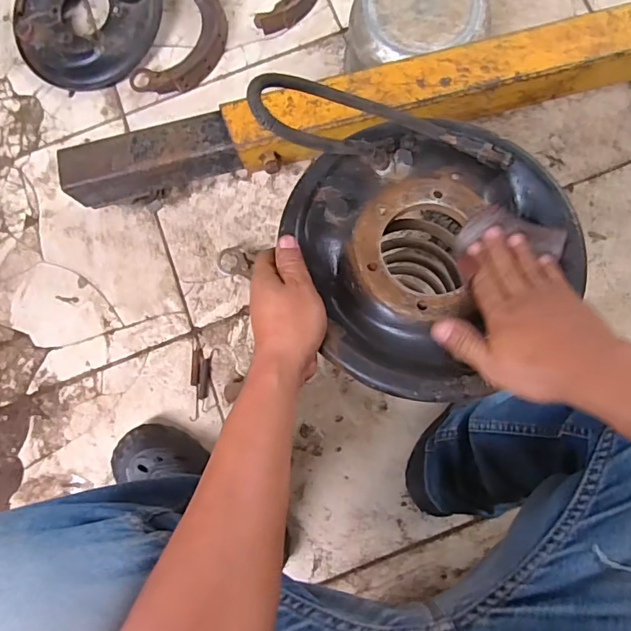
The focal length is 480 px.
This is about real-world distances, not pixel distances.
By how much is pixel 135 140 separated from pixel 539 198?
506 millimetres

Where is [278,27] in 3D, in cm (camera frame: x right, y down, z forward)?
(-6.2, -49.0, 81.6)

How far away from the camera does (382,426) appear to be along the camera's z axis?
0.70m

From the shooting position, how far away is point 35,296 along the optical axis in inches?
31.75

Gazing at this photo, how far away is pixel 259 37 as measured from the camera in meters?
0.83

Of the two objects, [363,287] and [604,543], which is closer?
[604,543]

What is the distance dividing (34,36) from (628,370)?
101.3 centimetres

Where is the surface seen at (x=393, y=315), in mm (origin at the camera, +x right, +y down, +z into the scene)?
(70, 0, 424)

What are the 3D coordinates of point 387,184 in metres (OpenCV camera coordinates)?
(0.070, -0.127, 0.459)

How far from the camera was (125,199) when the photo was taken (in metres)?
0.71

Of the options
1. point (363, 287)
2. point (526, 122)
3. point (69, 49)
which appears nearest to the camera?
point (363, 287)

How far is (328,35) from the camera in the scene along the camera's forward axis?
32.09 inches

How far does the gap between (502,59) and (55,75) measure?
2.410ft

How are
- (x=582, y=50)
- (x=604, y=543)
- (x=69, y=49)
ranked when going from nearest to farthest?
(x=604, y=543) < (x=582, y=50) < (x=69, y=49)

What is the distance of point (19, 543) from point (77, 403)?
20.41 inches

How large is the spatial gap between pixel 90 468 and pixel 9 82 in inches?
26.89

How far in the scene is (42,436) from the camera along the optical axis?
769 millimetres

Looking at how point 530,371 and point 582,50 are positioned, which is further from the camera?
point 582,50

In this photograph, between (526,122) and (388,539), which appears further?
(526,122)

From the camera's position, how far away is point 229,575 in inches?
11.18

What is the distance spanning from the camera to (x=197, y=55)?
80.3 centimetres

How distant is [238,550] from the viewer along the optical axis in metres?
0.29

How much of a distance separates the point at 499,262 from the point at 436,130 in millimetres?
146
